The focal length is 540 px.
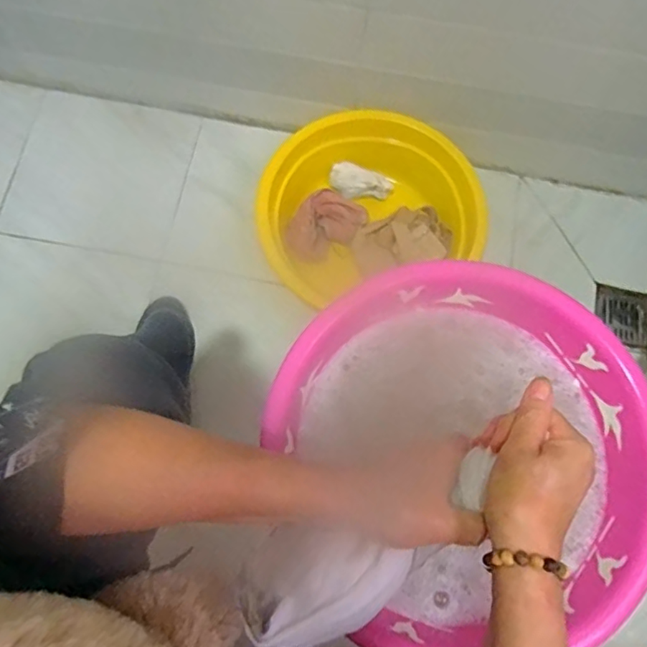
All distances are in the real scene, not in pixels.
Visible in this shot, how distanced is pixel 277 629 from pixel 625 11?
0.818 metres

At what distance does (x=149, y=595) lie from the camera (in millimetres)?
398

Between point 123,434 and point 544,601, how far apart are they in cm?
26.6

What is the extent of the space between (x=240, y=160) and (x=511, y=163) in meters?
0.499

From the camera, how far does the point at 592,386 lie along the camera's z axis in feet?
1.777

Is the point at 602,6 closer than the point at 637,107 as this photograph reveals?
Yes

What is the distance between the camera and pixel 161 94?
101.3 cm

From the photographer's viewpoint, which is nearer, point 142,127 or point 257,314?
point 257,314

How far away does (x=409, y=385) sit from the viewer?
1.810ft

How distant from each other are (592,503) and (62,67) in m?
1.057

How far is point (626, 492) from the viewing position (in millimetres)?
502

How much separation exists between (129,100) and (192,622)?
0.935m

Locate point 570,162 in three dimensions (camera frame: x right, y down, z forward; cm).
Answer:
(44.4, -28.9, 96.7)

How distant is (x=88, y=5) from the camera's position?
2.836ft

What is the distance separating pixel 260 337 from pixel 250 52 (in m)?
0.489

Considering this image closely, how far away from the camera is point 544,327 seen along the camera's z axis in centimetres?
56.2

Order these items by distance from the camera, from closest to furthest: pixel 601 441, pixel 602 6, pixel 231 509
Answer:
pixel 231 509
pixel 601 441
pixel 602 6

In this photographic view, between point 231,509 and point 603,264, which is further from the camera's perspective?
point 603,264

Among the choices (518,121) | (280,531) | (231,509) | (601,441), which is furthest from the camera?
(518,121)

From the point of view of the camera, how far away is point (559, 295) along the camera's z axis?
0.538 meters

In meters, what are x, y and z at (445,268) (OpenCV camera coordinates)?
(0.121, -0.055, 0.537)

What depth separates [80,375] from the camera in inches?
16.95

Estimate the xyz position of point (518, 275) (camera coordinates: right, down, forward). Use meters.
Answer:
(0.196, -0.049, 0.541)
